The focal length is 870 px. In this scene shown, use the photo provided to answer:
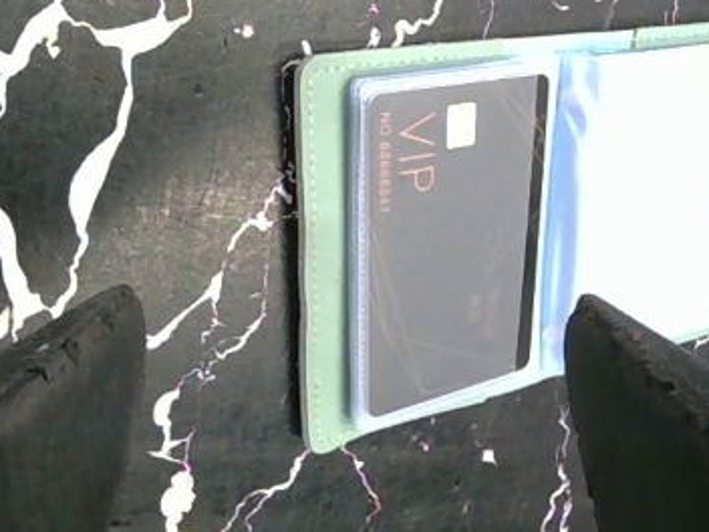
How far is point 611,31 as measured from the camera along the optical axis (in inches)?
9.29

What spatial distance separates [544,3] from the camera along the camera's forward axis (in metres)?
0.22

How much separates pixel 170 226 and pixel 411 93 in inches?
2.51

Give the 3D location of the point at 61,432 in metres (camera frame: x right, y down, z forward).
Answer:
(-0.037, 0.021, 0.112)

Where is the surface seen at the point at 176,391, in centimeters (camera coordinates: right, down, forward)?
(-4.3, 3.0, 21.4)

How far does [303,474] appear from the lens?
24.2 centimetres

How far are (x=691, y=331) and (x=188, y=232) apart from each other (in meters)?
0.17

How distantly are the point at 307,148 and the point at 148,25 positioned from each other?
44 mm

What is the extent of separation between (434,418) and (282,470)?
4.7 cm

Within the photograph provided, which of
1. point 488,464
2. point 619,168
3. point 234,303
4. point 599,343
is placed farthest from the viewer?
point 488,464

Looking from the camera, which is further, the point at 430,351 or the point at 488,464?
the point at 488,464

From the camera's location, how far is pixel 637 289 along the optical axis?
10.46 inches

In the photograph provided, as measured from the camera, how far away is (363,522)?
0.845ft

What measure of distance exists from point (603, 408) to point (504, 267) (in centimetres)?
11.2

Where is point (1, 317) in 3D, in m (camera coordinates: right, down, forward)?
(-0.076, 0.011, 0.189)

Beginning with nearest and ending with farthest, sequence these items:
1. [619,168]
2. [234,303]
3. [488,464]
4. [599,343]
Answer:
[599,343] < [234,303] < [619,168] < [488,464]

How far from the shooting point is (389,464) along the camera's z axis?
254mm

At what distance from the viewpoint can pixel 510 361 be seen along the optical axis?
0.25 meters

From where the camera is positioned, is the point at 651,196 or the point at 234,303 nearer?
the point at 234,303

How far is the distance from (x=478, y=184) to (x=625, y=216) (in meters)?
0.06

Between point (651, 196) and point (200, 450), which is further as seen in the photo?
point (651, 196)

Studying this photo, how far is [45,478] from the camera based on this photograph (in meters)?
0.11

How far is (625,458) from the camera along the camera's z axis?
11.4 cm
